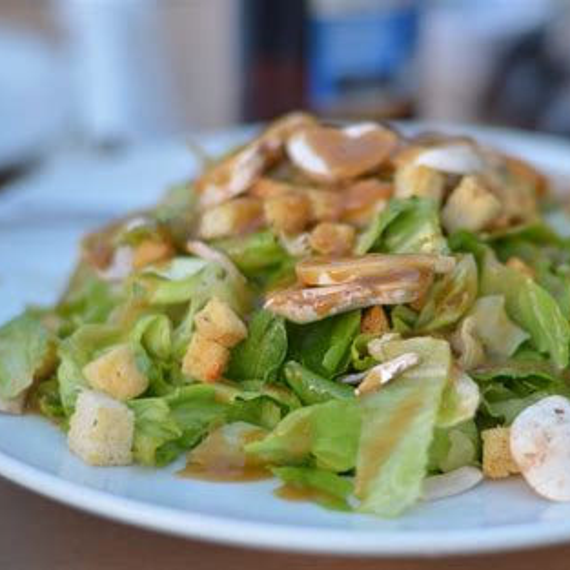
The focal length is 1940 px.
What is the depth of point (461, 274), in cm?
59.4
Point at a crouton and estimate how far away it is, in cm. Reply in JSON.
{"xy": [101, 430], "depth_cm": 53.9}
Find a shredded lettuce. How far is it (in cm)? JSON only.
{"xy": [401, 428], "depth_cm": 53.4}
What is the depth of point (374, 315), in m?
0.58
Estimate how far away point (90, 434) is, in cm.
53.8
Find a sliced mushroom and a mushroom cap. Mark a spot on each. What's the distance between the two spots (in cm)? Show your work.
Sliced mushroom: at (346, 295), depth ≈ 57.3 cm
Mushroom cap: at (563, 450), depth ≈ 52.5 cm
Difference in the image plane ≈ 7.2 cm
Depth difference = 57.3 − 52.5 = 4.8 cm
Total distance = √(difference in the image plane² + depth difference²) = √(7.2² + 4.8²) = 8.7 cm
